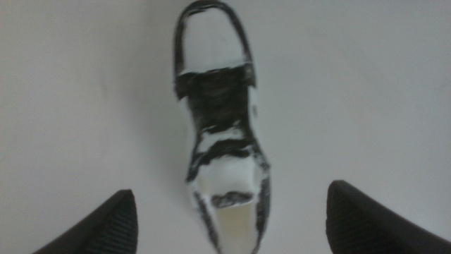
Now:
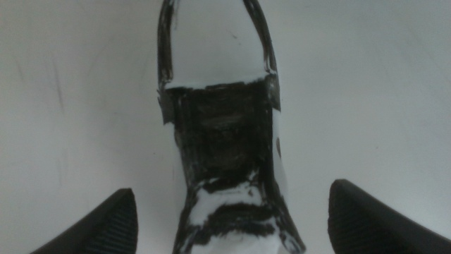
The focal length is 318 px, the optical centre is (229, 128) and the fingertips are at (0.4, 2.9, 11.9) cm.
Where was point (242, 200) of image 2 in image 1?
[230, 137]
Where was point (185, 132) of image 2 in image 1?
[194, 99]
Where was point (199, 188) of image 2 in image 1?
[203, 132]
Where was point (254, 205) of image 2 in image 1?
[237, 139]
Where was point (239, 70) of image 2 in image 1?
[227, 60]
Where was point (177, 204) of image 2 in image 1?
[189, 148]
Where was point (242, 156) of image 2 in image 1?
[229, 112]
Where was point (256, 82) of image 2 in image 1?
[237, 67]
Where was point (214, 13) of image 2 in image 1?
[210, 26]
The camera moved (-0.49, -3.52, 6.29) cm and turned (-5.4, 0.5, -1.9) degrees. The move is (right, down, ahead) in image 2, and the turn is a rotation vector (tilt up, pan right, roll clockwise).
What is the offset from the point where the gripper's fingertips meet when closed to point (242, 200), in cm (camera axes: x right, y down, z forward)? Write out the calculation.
Same point in image 1: (230, 137)
Lens distortion: small
Corrected for the turn = (230, 137) rotated by (5.4, -0.5, 1.9) degrees = (227, 107)
Parallax in y = 107 - 200 = -93 px
Pixels from centre = 107 - 128 = -21 px
Depth = (focal length · move down - pixels from centre · move ahead) / parallax = (318 · (-3.52) - (-21) · 6.29) / (-93) = (-1119.36 - (-132.09)) / (-93) = -987.27 / (-93) = 10.6 cm
Right of the camera = (x - centre x) · depth / focal length = (242 - 229) · 10.6 / 318 = 0.4 cm
Down from the camera = (y - centre y) · depth / focal length = (200 - 128) · 10.6 / 318 = 2.4 cm
From the fingertips = (right, down, depth) - fingertips = (0.4, 2.4, 10.6) - (0.4, 2.9, 11.9) = (0.0, -0.5, -1.3) cm
Would closing now pinch that exact spot? yes
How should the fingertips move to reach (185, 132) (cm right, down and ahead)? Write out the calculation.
Same point in image 1: (194, 99)
Lens distortion: small
Corrected for the turn = (194, 99) rotated by (5.4, -0.5, 1.9) degrees = (192, 67)
Parallax in y = 67 - 132 = -65 px
Pixels from centre = 67 - 128 = -61 px
Depth = (focal length · move down - pixels from centre · move ahead) / parallax = (318 · (-3.52) - (-61) · 6.29) / (-65) = (-1119.36 - (-383.69)) / (-65) = -735.67 / (-65) = 11.3 cm
Right of the camera = (x - centre x) · depth / focal length = (185 - 229) · 11.3 / 318 = -1.6 cm
Down from the camera = (y - centre y) · depth / focal length = (132 - 128) · 11.3 / 318 = 0.1 cm
From the fingertips = (right, down, depth) - fingertips = (-1.6, 0.1, 11.3) - (0.4, 2.9, 11.9) = (-2.0, -2.8, -0.6) cm
Would closing now pinch that exact spot? no
